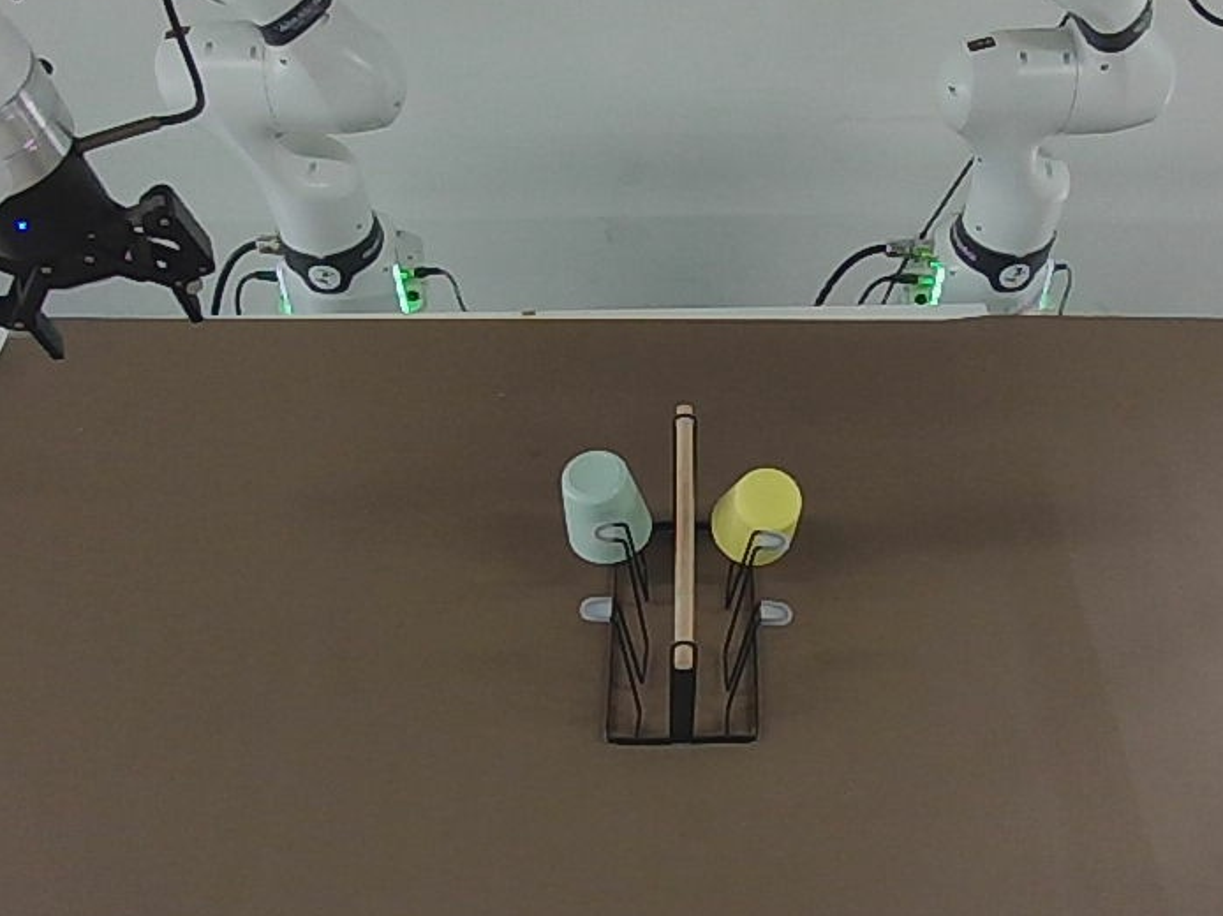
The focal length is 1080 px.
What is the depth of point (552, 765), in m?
0.930
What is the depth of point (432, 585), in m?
1.034
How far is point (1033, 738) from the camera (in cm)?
95.2
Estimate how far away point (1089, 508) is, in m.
1.098
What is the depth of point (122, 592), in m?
1.022
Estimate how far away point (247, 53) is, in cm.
107.7
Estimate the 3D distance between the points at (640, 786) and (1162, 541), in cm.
57.3
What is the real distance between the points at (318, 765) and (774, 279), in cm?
138.5
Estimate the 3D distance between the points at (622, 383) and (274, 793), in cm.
55.0
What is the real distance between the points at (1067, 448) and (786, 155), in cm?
88.5
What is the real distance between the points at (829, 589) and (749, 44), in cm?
99.8
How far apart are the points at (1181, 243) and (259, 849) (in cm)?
186.7
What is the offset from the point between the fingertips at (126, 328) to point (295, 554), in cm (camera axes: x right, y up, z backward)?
0.6, -16.2, -31.2
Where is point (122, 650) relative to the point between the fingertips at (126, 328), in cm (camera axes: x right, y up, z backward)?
-12.9, -24.9, -24.8
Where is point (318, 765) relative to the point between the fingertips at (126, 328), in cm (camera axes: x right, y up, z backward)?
7.0, -34.0, -18.6
